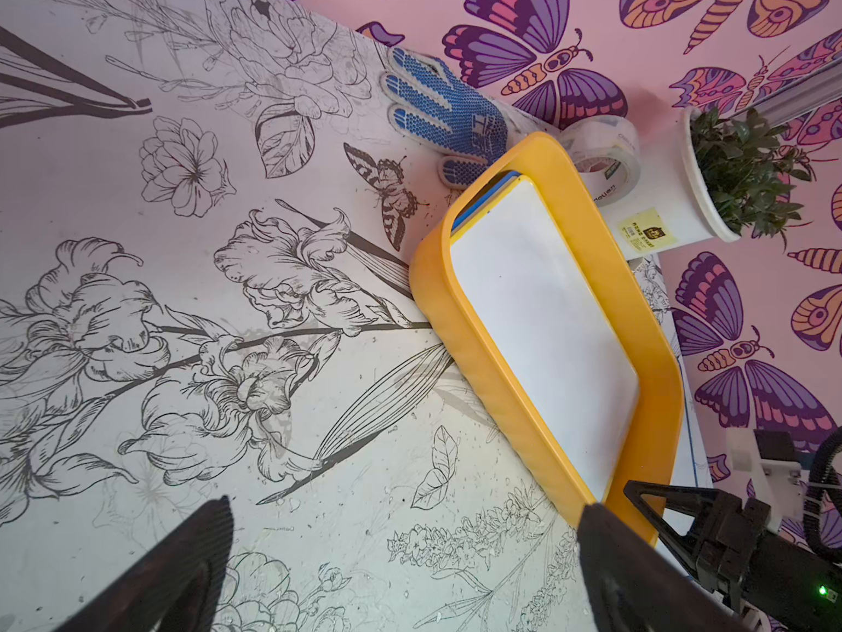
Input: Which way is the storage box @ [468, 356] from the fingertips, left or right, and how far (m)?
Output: 0.050m to the right
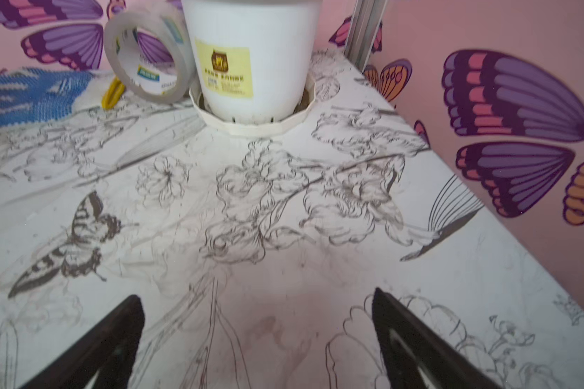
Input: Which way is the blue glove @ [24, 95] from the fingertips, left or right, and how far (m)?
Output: 0.322m to the left
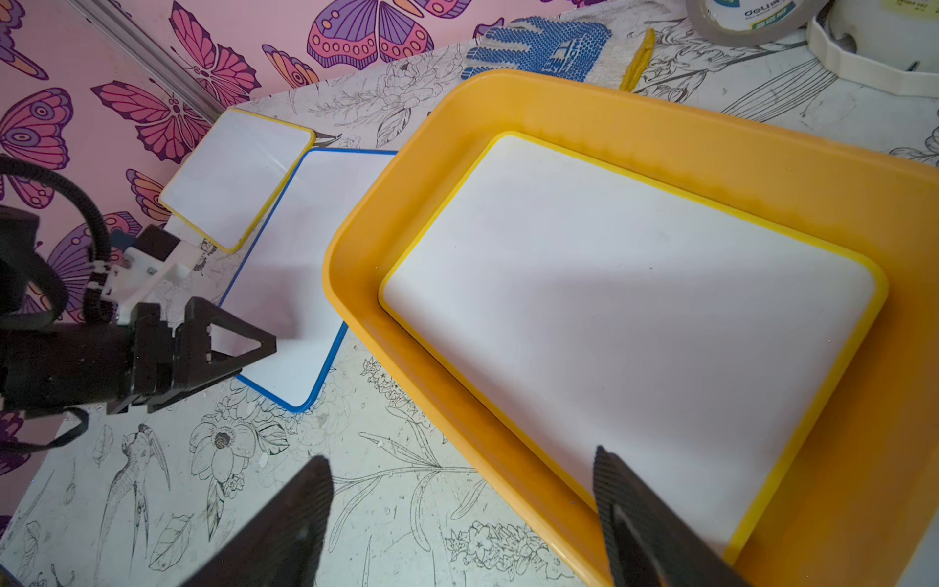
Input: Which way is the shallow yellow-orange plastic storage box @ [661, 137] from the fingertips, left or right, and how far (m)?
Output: 0.143m to the right
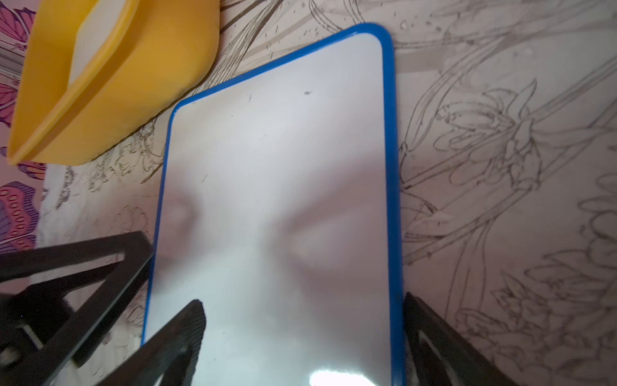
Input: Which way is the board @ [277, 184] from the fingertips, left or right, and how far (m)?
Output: 0.019m to the left
